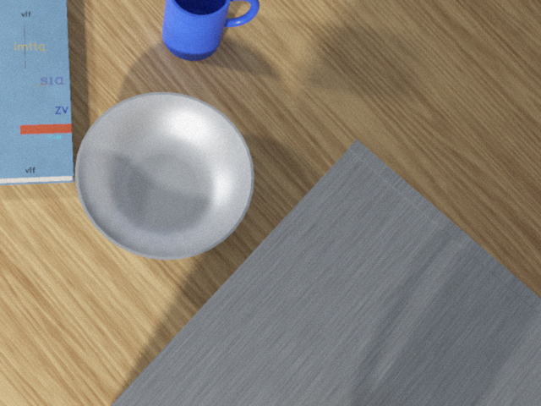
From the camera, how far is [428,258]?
77.0 cm

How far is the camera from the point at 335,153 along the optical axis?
1088 mm

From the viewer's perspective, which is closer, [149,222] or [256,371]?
[256,371]

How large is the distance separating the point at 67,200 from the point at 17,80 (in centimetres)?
14.1

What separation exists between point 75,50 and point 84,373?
36.0 centimetres

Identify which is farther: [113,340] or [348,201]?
[113,340]

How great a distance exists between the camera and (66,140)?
1019mm

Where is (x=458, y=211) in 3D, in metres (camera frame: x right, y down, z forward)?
(0.213, 0.009, 1.091)

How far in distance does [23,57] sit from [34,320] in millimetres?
284

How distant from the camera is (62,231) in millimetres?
1009

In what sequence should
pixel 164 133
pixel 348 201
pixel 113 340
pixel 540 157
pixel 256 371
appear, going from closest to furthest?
1. pixel 256 371
2. pixel 348 201
3. pixel 113 340
4. pixel 164 133
5. pixel 540 157

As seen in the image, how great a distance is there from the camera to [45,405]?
95.1 cm

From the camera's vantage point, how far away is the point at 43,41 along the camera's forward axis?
105.0 cm

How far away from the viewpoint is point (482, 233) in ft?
3.566

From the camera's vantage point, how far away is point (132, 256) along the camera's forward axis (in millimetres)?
1012

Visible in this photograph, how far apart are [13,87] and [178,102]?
0.578 ft

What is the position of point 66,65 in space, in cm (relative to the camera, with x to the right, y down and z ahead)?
(-22.2, -14.9, 104.5)

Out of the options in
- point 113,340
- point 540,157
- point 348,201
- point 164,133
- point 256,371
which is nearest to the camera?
point 256,371

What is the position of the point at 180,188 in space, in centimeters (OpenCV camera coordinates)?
(-9.7, -1.6, 104.0)

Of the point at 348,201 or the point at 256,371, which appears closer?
the point at 256,371

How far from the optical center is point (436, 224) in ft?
2.557

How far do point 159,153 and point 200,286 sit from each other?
0.153m

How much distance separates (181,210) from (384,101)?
0.274 meters
